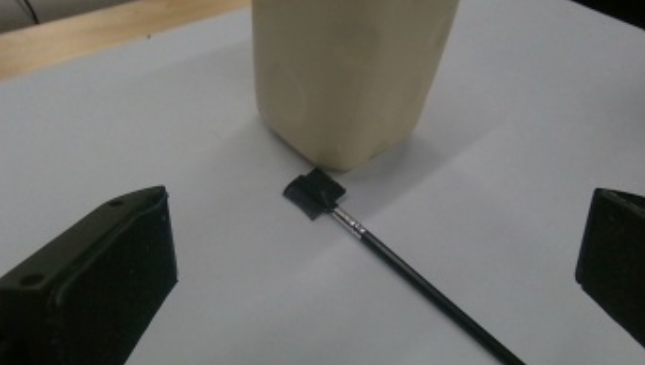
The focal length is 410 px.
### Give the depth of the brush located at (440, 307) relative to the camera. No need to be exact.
0.18 meters

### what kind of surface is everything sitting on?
it's a plain, smooth, pale grey or white surface, like a tabletop.

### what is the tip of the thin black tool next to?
it's right next to the base of a beige container.

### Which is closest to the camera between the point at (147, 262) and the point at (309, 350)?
the point at (147, 262)

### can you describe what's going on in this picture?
a thin black-handled tool with a silver collar and a dark, flat tip lies on a pale tabletop, with its tip by the base of a beige container. two dark gripper fingers poke in from the left and right edges, and there's a strip of light wood in the top left corner.

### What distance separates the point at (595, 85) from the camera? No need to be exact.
0.33 meters

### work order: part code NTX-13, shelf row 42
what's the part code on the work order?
the part code is NTX-13.

